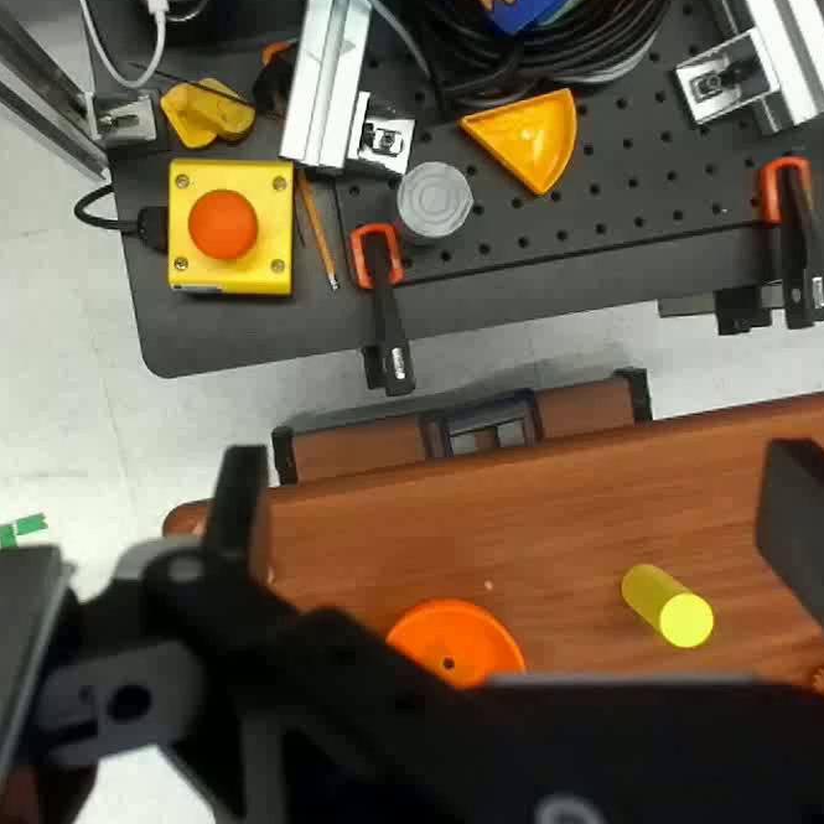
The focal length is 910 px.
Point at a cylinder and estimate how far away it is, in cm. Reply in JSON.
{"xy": [670, 607], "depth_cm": 51.3}
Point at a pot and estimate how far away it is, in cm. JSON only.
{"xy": [456, 639], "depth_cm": 56.0}
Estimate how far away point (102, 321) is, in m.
1.35
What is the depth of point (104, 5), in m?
0.56
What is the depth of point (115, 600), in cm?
11.6
